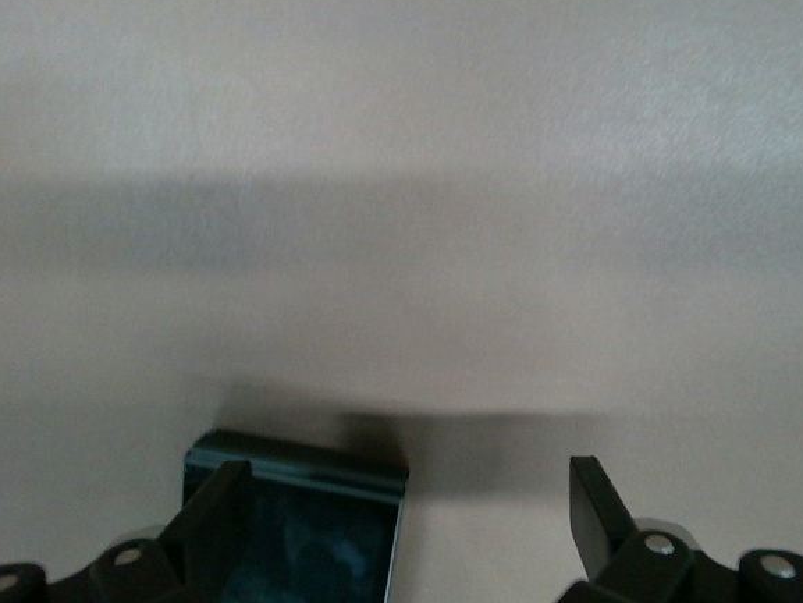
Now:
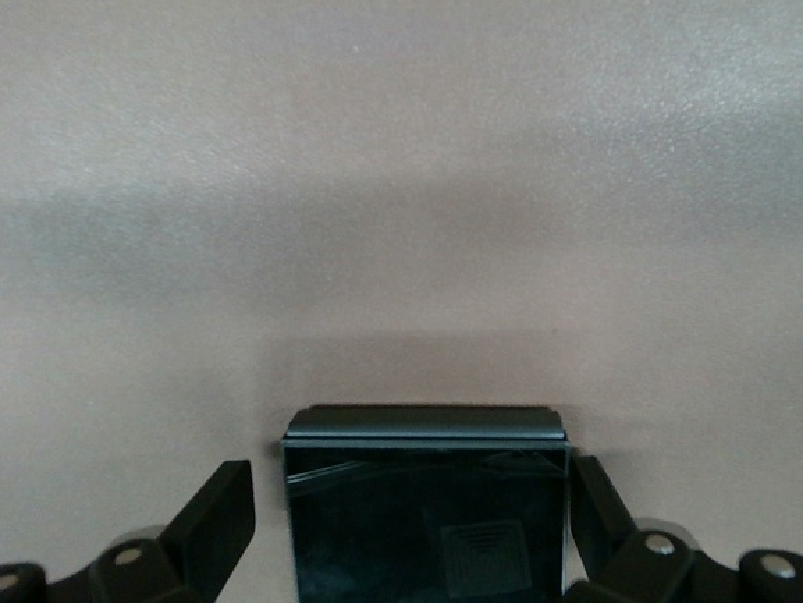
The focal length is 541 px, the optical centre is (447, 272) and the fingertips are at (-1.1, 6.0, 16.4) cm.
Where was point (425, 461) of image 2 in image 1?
[292, 490]
